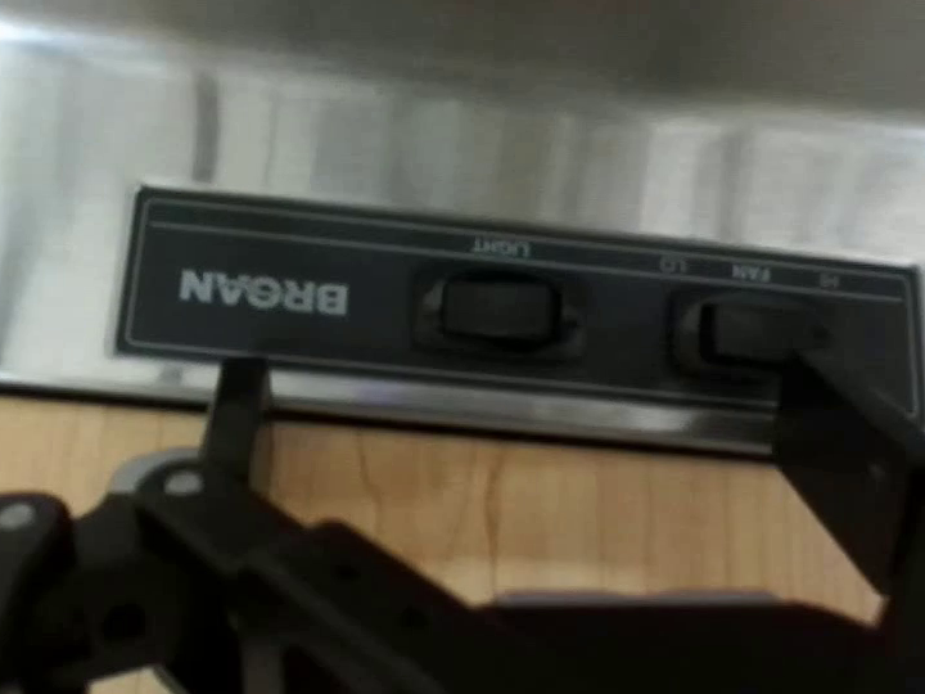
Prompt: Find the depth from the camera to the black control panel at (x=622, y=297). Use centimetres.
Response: ~17.0 centimetres

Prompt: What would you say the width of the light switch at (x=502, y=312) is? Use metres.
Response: ~0.013 metres

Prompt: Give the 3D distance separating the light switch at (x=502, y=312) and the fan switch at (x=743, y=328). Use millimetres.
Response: ~43 millimetres

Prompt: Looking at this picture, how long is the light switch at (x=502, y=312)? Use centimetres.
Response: ~2.1 centimetres

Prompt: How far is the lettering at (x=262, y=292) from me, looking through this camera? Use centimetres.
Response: ~16.5 centimetres

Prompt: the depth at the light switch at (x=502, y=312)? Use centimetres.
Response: ~16.6 centimetres

